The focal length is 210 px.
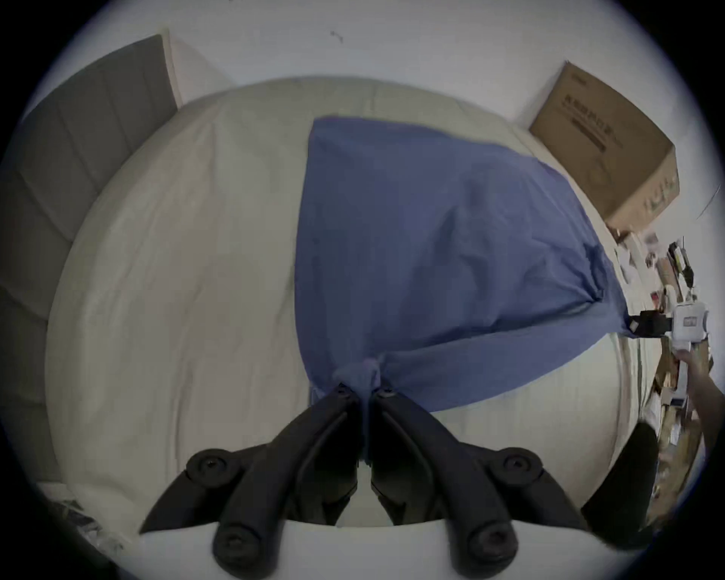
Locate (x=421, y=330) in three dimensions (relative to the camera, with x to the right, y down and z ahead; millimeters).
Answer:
(47, 32, 164)

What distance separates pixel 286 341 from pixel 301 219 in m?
0.107

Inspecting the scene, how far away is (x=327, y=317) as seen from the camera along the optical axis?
0.488 feet

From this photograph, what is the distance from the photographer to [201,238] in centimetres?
15.8

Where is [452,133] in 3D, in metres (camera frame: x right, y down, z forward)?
(0.174, -0.306, 0.319)

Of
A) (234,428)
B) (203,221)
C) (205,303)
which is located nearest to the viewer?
(234,428)

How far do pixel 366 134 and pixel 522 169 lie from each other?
313mm

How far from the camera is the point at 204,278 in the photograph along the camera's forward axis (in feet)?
0.470

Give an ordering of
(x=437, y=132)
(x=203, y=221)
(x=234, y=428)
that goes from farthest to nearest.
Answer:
(x=437, y=132) > (x=203, y=221) > (x=234, y=428)

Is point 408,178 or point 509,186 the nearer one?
point 408,178

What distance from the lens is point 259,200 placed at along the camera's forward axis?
18.2 centimetres

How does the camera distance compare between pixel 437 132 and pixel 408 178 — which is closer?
pixel 408 178

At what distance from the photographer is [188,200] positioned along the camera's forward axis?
17.5 cm

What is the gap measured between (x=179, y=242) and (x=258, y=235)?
8.7 centimetres

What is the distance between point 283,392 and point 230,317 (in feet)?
0.213

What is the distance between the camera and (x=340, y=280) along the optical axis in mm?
163

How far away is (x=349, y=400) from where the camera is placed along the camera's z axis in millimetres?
83

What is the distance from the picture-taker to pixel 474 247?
200 mm

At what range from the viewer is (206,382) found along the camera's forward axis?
114 mm

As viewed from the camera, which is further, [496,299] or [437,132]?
[437,132]

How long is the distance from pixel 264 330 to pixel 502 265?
0.760ft

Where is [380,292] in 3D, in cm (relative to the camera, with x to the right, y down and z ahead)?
(1.4, 0.1, 16.7)

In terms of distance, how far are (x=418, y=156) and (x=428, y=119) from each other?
0.644 ft
